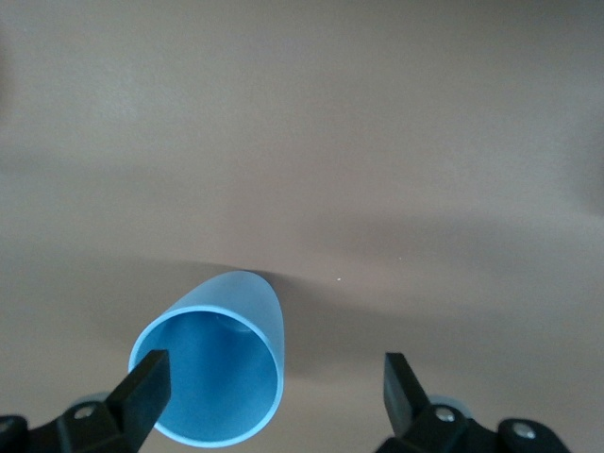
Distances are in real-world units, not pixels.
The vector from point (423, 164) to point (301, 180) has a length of 9.0 centimetres.
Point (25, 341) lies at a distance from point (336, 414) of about 26.3 centimetres.
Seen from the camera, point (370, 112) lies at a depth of 26.1 centimetres.
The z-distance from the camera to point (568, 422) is 29.8 centimetres.
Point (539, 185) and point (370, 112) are 13.6 centimetres apart.
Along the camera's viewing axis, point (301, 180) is 27.0 centimetres out.
